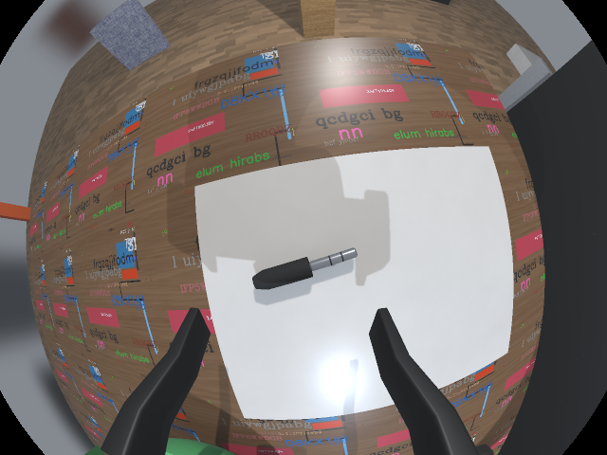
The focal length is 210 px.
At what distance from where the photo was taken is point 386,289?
0.434 feet

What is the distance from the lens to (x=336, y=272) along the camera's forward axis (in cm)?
13.6

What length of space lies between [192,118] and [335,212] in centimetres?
14.8

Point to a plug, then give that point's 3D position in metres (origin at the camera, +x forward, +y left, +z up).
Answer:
(298, 270), at (0.124, 0.003, -0.025)

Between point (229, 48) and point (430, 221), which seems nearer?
point (430, 221)

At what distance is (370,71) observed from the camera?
148 mm

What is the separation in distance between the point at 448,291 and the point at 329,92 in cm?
17.9

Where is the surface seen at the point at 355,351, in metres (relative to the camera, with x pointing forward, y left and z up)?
(0.130, -0.036, -0.086)

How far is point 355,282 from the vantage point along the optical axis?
0.134m

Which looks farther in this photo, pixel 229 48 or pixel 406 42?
pixel 229 48

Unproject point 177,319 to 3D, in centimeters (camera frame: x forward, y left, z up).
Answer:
(14.1, 10.1, -7.4)

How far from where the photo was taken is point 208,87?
0.158 meters

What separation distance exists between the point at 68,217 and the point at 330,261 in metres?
0.337

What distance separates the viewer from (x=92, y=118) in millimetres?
1229

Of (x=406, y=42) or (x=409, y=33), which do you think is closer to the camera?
(x=406, y=42)

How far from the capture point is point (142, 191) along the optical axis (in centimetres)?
15.3

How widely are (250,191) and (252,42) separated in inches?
66.18

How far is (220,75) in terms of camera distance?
15.8 centimetres
